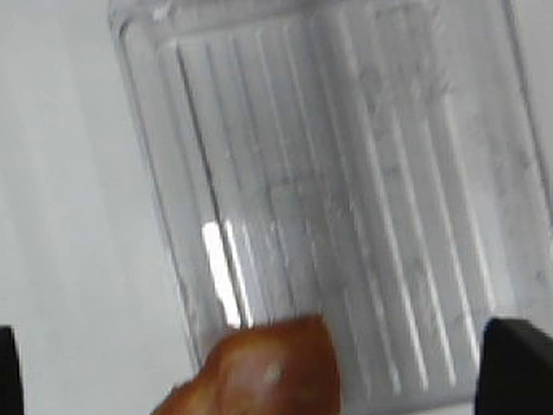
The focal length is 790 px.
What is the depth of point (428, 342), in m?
0.319
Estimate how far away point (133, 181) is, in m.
0.316
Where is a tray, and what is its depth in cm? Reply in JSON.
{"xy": [330, 108], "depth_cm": 31.4}
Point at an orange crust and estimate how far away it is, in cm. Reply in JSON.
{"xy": [270, 377], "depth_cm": 31.5}
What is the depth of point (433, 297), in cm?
31.8
